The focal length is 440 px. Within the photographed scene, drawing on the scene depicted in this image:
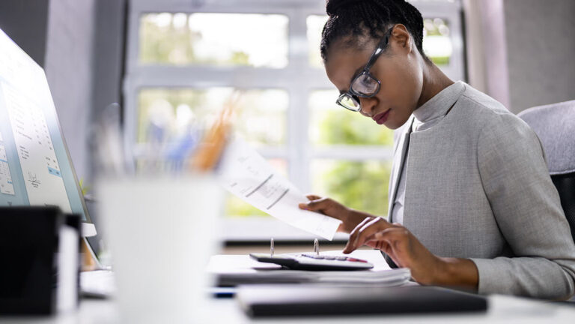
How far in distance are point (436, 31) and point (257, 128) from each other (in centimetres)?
158

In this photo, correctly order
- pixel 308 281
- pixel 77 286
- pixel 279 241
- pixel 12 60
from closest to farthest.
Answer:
1. pixel 77 286
2. pixel 308 281
3. pixel 12 60
4. pixel 279 241

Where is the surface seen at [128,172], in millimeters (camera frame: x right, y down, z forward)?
(-107, 7, 295)

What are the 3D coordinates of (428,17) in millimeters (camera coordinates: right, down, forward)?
(1072, -1095, 3338)

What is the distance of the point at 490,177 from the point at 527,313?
1.85ft

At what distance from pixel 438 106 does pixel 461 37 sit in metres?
2.63

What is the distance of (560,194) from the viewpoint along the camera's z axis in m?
0.97

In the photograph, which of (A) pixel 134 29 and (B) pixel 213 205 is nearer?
(B) pixel 213 205

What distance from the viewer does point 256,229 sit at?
303 cm

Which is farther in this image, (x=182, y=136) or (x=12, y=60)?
(x=12, y=60)

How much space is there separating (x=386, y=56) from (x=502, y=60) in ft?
7.65

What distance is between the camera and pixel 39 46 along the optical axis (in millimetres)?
2025

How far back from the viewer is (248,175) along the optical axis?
0.94 meters

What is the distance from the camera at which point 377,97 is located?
108 cm

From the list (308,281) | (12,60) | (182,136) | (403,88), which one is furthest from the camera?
(403,88)

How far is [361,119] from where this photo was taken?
10.4ft

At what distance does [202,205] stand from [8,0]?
1.92 metres

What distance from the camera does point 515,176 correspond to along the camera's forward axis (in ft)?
2.63

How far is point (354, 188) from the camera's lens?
10.2 feet

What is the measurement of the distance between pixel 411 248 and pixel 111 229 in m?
0.51

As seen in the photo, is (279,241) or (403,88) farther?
(279,241)

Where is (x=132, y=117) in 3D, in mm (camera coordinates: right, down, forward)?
(-1096, -316, 3115)

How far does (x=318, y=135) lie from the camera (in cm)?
316
